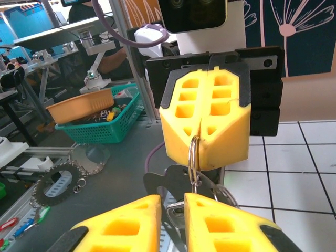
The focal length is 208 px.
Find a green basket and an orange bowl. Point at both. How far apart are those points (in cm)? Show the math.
Green basket: at (105, 123), depth: about 66.3 cm
Orange bowl: at (79, 105), depth: about 67.2 cm
Gap across the image: about 10.7 cm
Depth gap = 67.2 - 66.3 = 0.9 cm
Straight-line distance = sqrt(gap across the image^2 + depth gap^2) = sqrt(10.7^2 + 0.9^2) = 10.7 cm
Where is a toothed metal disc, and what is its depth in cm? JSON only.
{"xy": [53, 183], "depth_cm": 64.4}
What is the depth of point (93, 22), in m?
0.75
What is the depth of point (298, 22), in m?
0.54
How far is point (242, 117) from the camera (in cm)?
10.5
